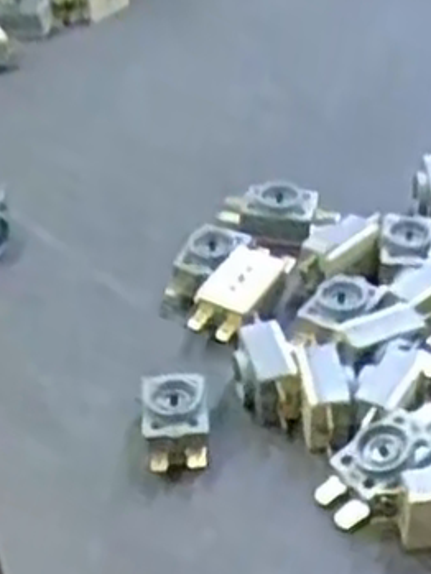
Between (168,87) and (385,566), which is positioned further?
(168,87)

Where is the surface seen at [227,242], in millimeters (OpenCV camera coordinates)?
(6, -21, 536)

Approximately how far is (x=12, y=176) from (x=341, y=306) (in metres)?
0.220

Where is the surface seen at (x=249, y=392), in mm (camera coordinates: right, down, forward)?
(14, 44, 471)

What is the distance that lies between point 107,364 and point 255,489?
105 mm

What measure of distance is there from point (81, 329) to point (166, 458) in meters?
0.106

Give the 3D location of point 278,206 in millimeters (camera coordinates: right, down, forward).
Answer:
(32, -40, 565)

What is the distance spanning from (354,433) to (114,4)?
41.8cm

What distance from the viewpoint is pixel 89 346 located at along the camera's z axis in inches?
20.43

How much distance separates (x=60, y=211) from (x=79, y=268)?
0.158ft

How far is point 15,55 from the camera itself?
28.92 inches

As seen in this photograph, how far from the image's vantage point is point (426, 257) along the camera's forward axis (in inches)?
20.73

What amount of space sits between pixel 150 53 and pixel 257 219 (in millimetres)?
212

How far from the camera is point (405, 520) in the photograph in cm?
40.3

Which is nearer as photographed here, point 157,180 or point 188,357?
point 188,357

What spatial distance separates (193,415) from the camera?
0.450 m

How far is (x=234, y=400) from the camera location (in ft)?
1.573

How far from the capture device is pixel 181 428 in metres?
0.446

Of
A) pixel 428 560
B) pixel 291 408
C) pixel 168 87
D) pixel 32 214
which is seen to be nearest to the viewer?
pixel 428 560

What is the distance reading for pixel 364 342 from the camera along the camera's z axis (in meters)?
0.471

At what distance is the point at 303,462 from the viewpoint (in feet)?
1.481

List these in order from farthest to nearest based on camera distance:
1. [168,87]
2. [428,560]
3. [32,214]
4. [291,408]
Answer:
1. [168,87]
2. [32,214]
3. [291,408]
4. [428,560]

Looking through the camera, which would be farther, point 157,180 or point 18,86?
point 18,86
